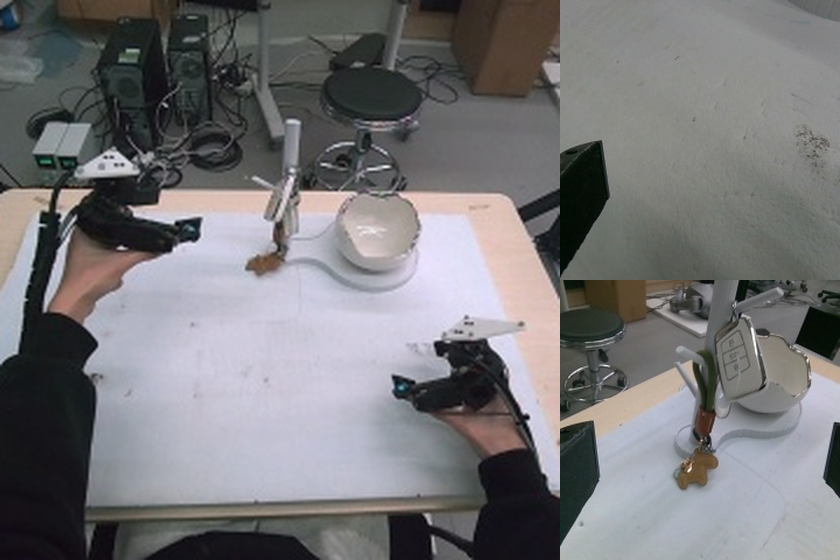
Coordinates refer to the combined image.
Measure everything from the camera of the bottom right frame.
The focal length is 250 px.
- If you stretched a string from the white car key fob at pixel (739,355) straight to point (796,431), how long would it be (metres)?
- Around 0.25 m, point to point.
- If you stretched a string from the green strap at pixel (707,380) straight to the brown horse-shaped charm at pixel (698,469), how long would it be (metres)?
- Around 0.11 m, point to point.
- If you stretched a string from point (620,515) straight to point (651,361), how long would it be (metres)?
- Around 1.54 m, point to point.
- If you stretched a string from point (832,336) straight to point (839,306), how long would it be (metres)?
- Around 1.56 m, point to point.
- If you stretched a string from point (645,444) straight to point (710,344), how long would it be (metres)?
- Around 0.17 m, point to point.
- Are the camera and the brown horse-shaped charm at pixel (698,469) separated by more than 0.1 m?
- Yes.
